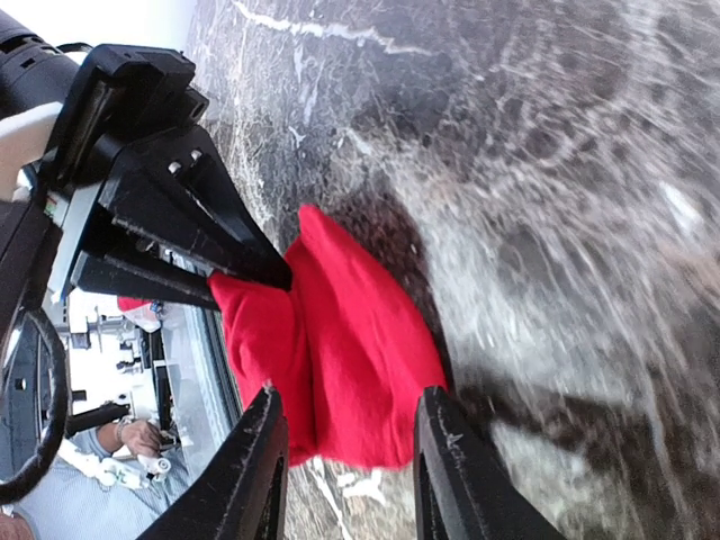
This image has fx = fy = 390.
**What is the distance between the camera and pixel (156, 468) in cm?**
75.0 cm

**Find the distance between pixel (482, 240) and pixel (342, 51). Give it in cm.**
9.0 cm

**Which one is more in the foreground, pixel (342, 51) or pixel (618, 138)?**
Pixel (618, 138)

